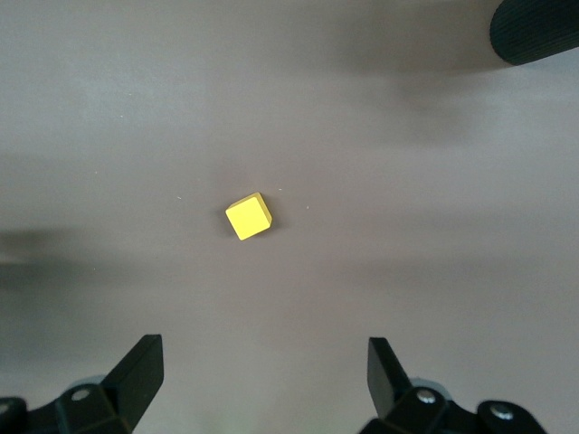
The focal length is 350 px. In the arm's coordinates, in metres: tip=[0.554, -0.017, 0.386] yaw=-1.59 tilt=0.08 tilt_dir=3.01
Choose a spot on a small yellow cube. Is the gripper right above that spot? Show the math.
Small yellow cube: at (249, 217)
Going straight down, the gripper lands at: (284, 208)
Offset right in the picture ≈ -0.049 m
Offset up in the picture ≈ -0.003 m
Picture right, in the arm's axes = (cos(yaw), sin(yaw)) = (cos(-1.59), sin(-1.59)) = (-0.019, -1.000)
Picture up, in the arm's axes = (-sin(yaw), cos(yaw)) = (1.000, -0.019)
Move = offset right × picture right + offset up × picture up = -0.049 × (-0.019, -1.000) + (-0.003) × (1.000, -0.019) = (-0.002, 0.049) m
Goal = tip + move = (0.554, -0.017) + (-0.002, 0.049) = (0.552, 0.032) m
Distance to move = √((-0.002)² + 0.049²) = 0.049 m
Lined up (within 0.02 m)? 0.049 ≥ 0.02, so no
